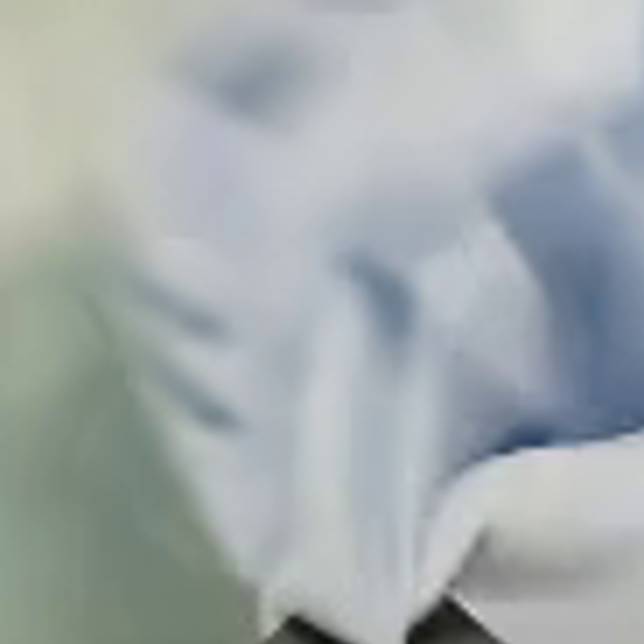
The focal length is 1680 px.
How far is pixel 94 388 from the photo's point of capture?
0.383m

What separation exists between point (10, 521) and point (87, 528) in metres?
0.017

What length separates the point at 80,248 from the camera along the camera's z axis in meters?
0.379

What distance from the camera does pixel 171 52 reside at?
1.233ft

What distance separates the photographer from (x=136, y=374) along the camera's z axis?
38.4cm

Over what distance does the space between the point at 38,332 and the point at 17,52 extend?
0.202ft

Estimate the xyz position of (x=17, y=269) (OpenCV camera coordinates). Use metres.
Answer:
(-0.067, -0.012, 0.376)

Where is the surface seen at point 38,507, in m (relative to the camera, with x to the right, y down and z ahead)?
(-0.064, 0.042, 0.383)

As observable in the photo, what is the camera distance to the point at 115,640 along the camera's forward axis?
1.271 ft

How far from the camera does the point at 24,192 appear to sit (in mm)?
375

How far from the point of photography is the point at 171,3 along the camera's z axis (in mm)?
374

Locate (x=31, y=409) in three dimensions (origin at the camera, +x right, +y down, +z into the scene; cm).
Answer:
(-6.5, 2.0, 38.0)

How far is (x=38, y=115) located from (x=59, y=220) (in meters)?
0.023

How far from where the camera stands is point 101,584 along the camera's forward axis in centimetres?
38.6

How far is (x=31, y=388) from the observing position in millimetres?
380
